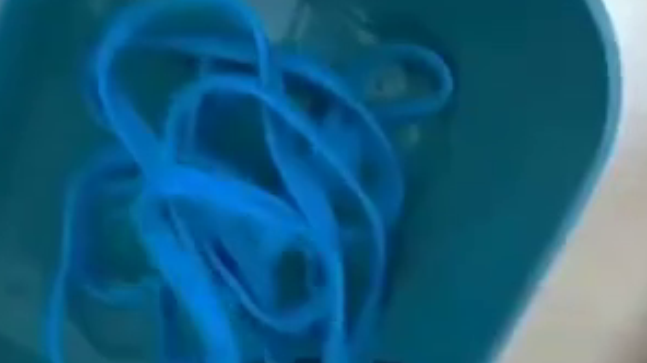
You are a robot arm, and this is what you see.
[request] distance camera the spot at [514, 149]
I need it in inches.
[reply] approx. 5.4 in
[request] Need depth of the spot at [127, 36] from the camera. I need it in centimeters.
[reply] approx. 15.1 cm
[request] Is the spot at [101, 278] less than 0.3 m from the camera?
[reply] yes
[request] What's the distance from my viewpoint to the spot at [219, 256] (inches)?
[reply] approx. 6.1 in
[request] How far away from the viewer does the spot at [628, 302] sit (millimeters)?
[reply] approx. 198 mm
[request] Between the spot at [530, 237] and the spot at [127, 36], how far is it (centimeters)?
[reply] approx. 9.0 cm
